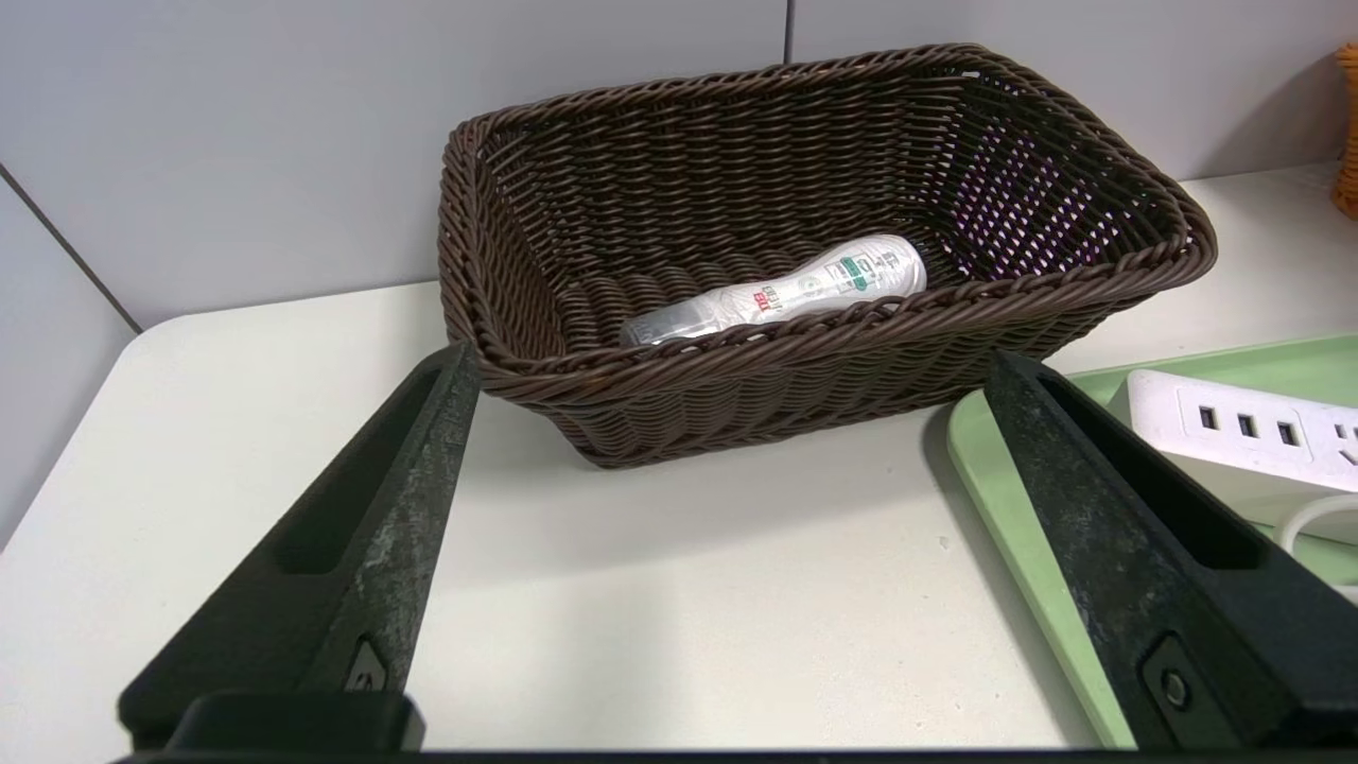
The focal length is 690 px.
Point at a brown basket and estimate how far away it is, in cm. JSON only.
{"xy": [639, 194], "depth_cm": 37.9}
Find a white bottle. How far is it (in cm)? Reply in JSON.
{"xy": [870, 268], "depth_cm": 32.9}
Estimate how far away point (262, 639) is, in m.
0.064
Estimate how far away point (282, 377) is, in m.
0.376
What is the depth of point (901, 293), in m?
0.329
